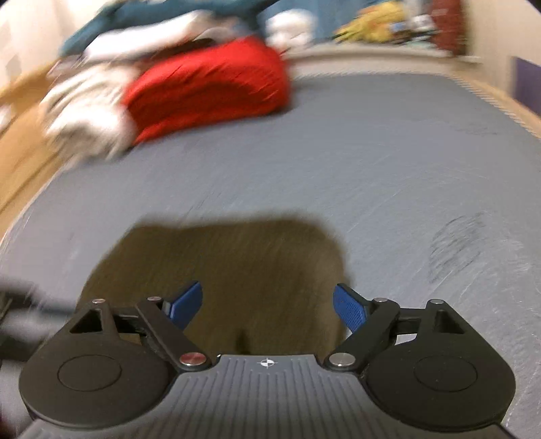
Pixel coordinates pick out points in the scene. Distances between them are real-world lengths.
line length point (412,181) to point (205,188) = 38.8 cm.
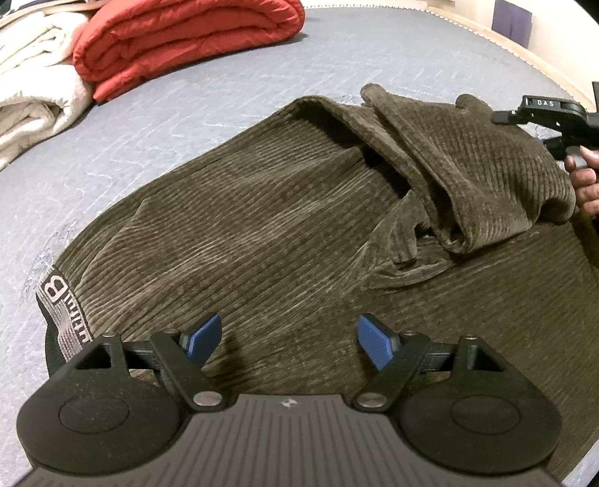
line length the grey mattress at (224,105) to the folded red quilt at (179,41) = 30.7 cm.
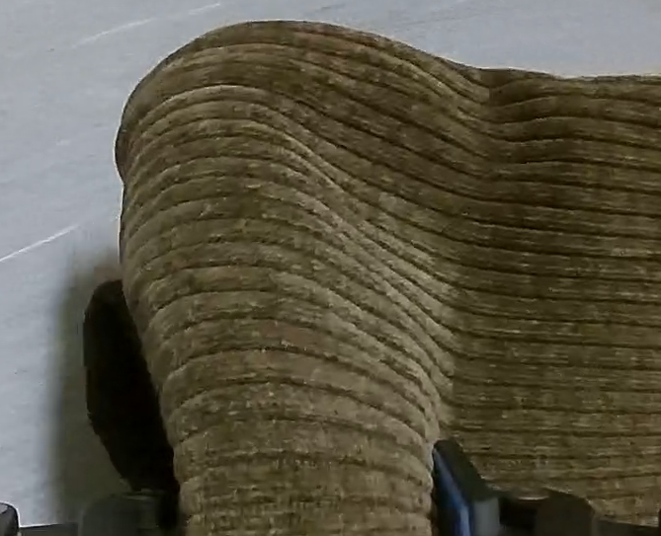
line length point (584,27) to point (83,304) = 60.4 cm.
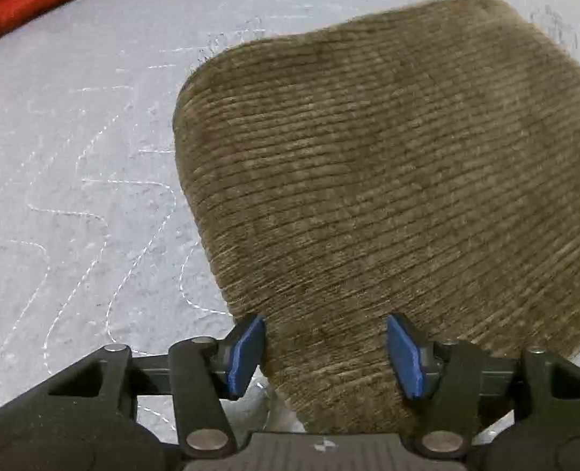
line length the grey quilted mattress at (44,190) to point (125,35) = 24.4 cm.
